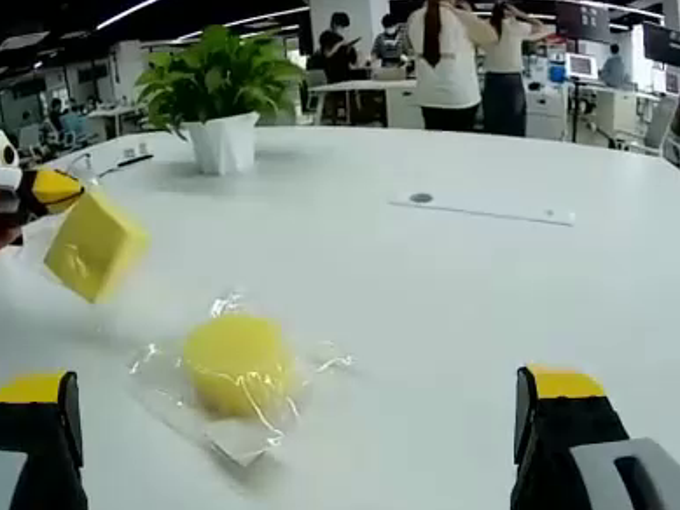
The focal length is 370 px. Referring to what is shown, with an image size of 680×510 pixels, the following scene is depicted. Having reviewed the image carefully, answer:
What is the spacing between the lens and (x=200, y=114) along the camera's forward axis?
2.243 ft

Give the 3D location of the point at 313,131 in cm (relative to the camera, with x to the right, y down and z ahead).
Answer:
(-7.9, -38.9, 111.7)

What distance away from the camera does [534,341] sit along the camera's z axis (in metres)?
0.283

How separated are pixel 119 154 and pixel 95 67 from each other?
573.0 centimetres

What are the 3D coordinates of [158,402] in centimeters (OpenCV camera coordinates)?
(-13.6, 11.9, 24.5)

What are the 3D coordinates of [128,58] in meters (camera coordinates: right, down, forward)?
(-3.431, -3.183, 4.672)

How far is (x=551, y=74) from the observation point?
160.65 inches

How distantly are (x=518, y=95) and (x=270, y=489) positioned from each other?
283.6cm

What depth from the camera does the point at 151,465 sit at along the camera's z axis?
0.194 meters

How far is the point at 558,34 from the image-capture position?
7.417 ft

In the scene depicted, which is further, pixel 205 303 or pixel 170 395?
pixel 205 303

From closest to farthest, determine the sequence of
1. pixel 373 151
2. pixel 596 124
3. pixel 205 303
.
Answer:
1. pixel 205 303
2. pixel 373 151
3. pixel 596 124

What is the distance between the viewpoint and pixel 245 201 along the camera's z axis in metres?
0.614

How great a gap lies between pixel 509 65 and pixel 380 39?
215.6cm

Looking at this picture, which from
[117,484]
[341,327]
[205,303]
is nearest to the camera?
[117,484]

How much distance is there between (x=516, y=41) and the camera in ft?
6.908

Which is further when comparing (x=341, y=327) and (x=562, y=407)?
(x=341, y=327)

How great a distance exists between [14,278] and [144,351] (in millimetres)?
328

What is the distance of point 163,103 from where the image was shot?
0.679 metres

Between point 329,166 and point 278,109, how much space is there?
0.585 feet

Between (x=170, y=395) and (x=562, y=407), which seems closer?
(x=562, y=407)

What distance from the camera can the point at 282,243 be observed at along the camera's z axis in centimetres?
47.1

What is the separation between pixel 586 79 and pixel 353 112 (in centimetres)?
243.3
